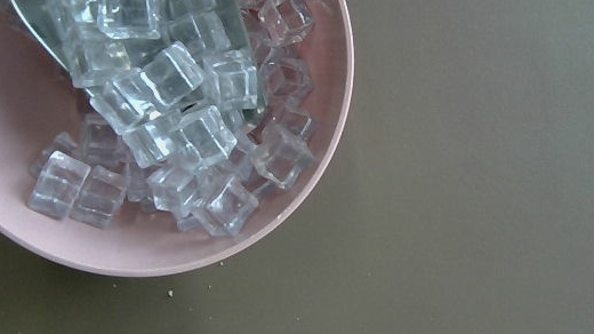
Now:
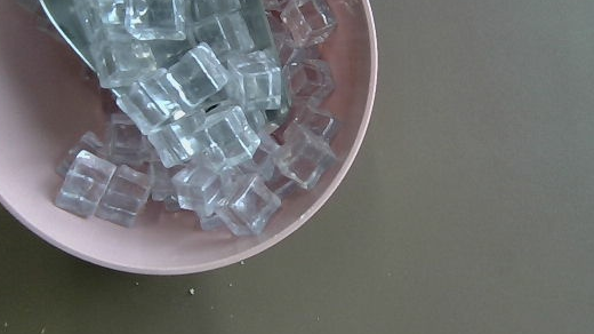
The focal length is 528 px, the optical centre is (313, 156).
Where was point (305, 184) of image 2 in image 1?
[283, 184]
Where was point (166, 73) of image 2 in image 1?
[140, 72]
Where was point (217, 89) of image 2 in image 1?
[192, 89]
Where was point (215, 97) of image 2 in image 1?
[191, 97]
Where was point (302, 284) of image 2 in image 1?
[281, 284]
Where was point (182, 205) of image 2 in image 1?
[158, 206]
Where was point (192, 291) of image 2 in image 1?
[170, 292]
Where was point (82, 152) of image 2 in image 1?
[56, 153]
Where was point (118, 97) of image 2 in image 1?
[91, 97]
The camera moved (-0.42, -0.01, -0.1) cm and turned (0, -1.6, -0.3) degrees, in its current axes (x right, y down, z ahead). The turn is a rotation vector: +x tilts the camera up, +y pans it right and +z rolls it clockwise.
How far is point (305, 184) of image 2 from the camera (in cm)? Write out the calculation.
In image 1: (283, 184)
Lens distortion: small
Corrected for the turn = (283, 184) rotated by (0, 1.6, 0.3) degrees = (298, 184)
Shift in x = 298 − 305 = -7 px, too small to triangulate
Depth by eye ≈ 27.1 cm
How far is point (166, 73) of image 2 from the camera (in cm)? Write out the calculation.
In image 1: (140, 72)
Lens distortion: small
Corrected for the turn = (140, 72) rotated by (0, 1.6, 0.3) degrees = (157, 72)
Shift in x = 157 − 166 = -9 px, too small to triangulate
Depth by eye ≈ 24.9 cm
